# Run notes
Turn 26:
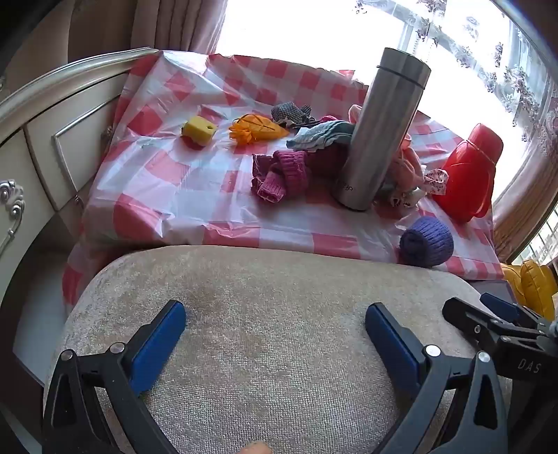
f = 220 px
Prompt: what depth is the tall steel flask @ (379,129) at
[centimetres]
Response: 19.8 centimeters

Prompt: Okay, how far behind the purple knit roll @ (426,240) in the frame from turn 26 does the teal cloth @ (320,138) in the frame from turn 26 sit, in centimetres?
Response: 5.1 centimeters

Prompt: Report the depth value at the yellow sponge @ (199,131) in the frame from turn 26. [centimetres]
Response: 30.7 centimeters

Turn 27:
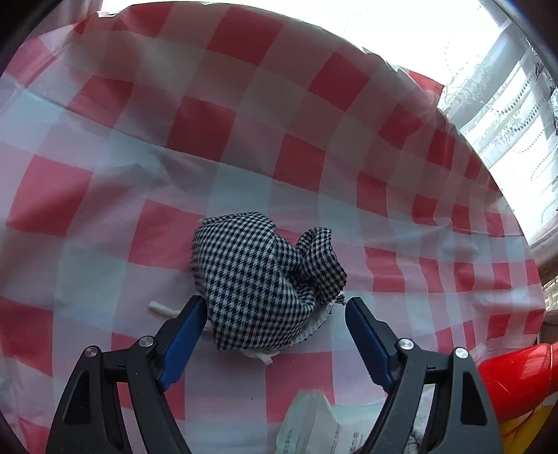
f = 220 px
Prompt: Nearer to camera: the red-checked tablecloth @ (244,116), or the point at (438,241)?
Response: The red-checked tablecloth @ (244,116)

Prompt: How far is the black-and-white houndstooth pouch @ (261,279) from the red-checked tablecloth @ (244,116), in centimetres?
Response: 16.3 centimeters

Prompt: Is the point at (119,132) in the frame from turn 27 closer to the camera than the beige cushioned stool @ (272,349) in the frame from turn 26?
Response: No

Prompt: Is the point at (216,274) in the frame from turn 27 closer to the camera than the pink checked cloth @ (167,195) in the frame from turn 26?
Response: Yes

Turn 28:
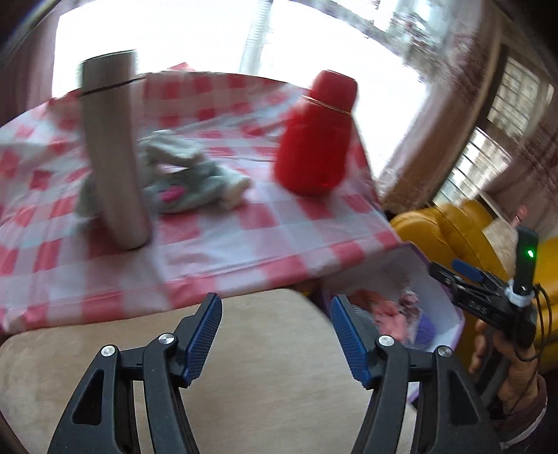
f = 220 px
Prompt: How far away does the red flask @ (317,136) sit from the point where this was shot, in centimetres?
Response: 30.8 centimeters

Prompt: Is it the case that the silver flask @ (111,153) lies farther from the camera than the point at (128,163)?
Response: No

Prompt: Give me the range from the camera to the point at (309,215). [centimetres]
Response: 35.3 centimeters

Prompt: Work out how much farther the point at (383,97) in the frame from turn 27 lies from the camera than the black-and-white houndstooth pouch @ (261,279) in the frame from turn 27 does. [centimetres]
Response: 7.9 centimeters

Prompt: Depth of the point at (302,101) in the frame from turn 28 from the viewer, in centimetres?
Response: 30.4 centimeters

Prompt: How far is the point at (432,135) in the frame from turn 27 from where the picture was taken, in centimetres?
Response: 21.8 centimeters

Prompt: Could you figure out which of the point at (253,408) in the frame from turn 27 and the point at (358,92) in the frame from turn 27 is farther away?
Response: The point at (358,92) in the frame from turn 27

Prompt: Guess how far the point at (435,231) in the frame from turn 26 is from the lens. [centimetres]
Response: 20.8 centimeters

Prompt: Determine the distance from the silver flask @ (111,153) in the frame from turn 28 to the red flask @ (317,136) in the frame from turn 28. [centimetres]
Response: 28.6 centimeters

